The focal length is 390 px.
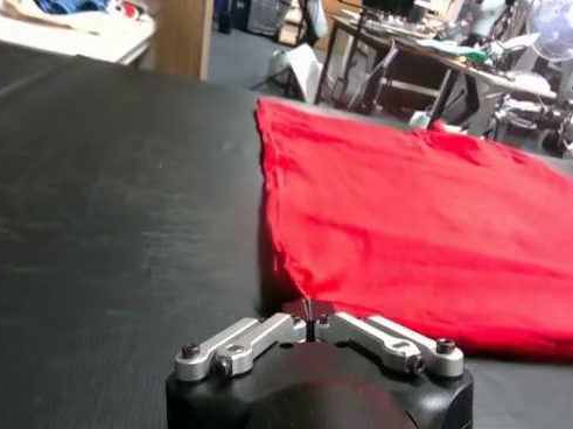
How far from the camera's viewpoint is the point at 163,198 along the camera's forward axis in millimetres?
306

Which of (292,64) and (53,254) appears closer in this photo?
(53,254)

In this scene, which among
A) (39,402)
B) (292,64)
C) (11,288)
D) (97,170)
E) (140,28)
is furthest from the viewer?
(292,64)

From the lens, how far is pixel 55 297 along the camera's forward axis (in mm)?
204

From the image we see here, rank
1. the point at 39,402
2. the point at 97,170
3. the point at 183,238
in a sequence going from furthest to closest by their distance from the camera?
1. the point at 97,170
2. the point at 183,238
3. the point at 39,402

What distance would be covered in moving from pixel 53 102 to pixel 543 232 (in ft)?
1.774

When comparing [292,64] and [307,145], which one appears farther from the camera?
[292,64]

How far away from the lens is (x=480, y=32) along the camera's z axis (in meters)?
2.522

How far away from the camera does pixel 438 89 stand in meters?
3.769

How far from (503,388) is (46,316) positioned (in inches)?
10.23

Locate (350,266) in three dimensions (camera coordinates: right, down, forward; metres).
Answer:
(0.046, 0.037, 0.277)

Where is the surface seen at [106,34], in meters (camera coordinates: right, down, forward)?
(-0.330, -0.331, 0.705)

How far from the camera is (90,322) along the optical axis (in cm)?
19.6

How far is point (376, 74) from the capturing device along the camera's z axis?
2098 mm

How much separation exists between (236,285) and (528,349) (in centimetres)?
19.9

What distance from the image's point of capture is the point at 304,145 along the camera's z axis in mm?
455

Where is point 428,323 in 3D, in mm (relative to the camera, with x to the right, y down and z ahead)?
(100, 77, 268)

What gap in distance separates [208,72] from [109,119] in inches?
131.54

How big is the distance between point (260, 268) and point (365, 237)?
9.7cm

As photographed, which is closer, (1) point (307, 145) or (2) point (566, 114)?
(1) point (307, 145)

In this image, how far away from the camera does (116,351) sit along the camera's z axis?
187 millimetres

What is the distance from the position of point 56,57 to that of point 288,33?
5.333 metres

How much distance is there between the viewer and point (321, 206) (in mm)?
337
